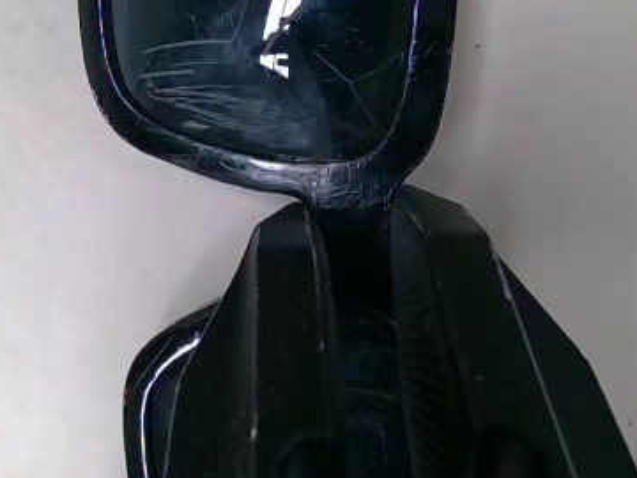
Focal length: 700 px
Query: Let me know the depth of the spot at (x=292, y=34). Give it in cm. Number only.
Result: 9.4
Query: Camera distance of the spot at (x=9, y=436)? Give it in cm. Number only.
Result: 11.2
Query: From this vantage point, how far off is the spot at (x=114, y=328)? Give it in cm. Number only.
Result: 11.5
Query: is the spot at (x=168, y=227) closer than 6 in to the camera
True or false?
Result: true
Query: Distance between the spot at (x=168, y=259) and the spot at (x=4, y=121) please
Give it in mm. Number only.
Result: 35
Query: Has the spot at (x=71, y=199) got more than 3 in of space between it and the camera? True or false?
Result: true
